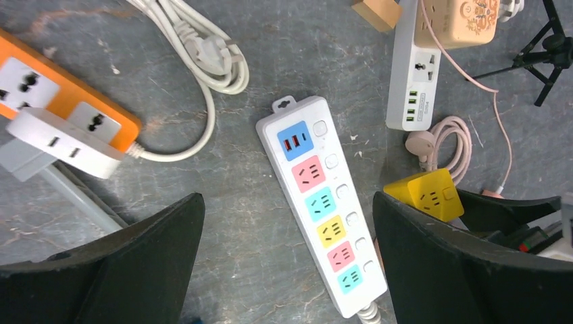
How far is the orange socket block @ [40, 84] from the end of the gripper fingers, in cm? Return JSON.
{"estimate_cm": 21.2}

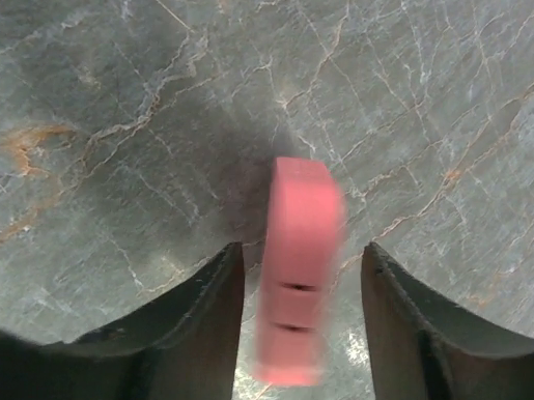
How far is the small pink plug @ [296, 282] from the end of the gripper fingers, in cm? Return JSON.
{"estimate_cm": 1.5}

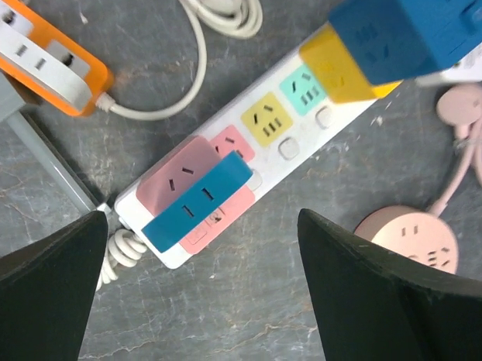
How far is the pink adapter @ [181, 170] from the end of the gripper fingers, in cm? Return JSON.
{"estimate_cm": 6.8}

